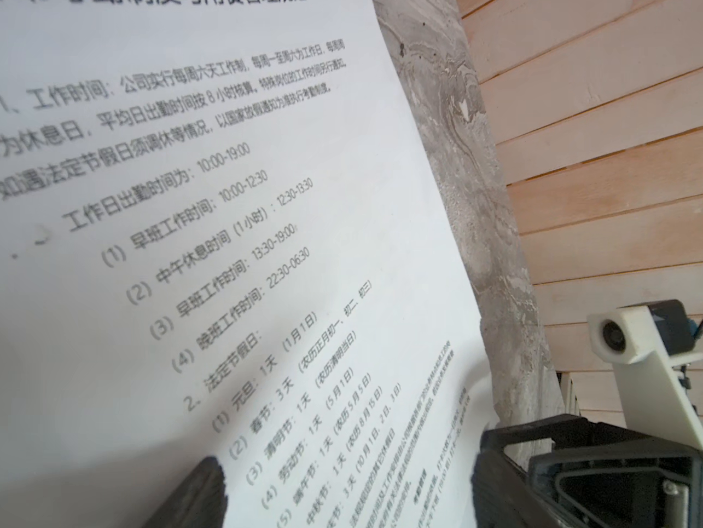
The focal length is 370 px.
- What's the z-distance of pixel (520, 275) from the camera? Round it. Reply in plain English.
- I'd estimate 16in.
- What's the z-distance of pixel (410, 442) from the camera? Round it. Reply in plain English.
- I'd estimate 7in.
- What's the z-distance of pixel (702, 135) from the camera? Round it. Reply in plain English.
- I'd estimate 14in.
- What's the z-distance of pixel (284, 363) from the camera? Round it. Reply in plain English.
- I'd estimate 5in.
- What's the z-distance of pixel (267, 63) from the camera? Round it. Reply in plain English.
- I'd estimate 5in.
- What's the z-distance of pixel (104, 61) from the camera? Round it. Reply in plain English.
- I'd estimate 4in.
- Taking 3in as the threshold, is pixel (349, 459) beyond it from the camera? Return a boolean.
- true
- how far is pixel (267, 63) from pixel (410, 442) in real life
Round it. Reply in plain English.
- Straight line: 7in.
